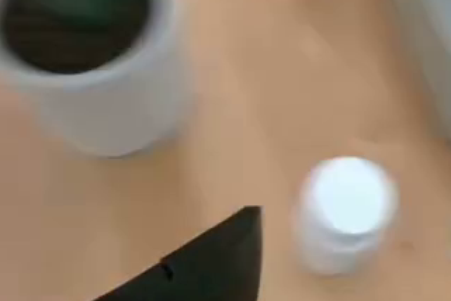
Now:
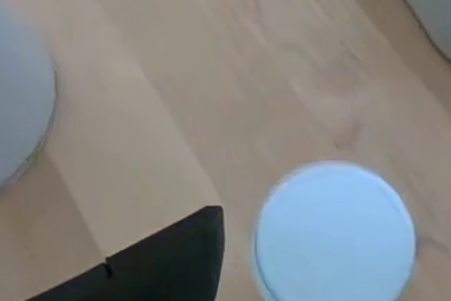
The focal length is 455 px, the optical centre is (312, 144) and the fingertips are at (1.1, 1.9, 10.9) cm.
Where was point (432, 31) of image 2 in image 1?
[440, 116]
